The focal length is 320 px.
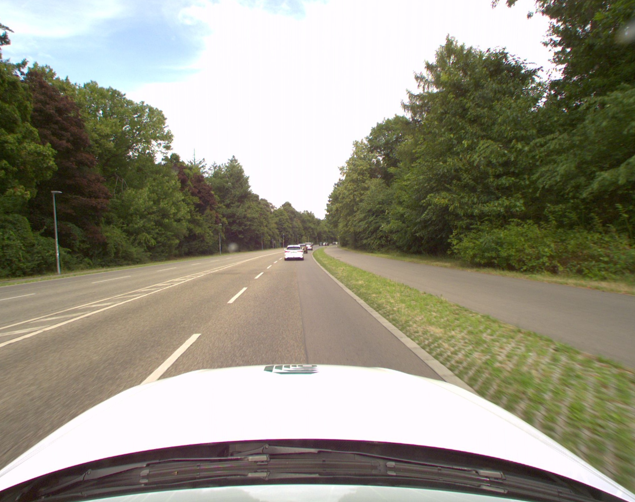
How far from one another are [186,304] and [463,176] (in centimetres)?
1319

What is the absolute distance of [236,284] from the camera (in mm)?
12051

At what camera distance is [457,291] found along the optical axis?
9.42m

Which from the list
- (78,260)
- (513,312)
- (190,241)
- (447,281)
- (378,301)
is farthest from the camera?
(190,241)

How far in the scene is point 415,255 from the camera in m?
26.1

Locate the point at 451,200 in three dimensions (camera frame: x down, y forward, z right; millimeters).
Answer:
(-2403, 16310, 6355)

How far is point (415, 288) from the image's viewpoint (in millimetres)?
10043

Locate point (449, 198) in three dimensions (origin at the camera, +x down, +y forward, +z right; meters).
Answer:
(-2.50, 16.18, 6.18)

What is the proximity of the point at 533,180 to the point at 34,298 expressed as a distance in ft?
60.5

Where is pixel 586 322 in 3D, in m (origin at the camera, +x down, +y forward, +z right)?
(1.15, 5.84, 4.36)

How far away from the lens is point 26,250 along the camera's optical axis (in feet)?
59.6

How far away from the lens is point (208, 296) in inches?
370

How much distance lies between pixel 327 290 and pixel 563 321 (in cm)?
588

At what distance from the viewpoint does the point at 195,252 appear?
47476 mm

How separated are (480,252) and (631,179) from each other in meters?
5.29

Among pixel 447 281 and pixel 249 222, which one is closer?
pixel 447 281

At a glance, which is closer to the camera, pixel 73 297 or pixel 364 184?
pixel 73 297

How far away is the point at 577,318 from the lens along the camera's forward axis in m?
6.14

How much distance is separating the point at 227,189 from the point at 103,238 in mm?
43438

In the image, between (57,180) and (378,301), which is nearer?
(378,301)

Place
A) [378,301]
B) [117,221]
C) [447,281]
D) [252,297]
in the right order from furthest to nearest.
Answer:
1. [117,221]
2. [447,281]
3. [252,297]
4. [378,301]

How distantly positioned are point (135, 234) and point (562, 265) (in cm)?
3343

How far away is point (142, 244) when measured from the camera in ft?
103
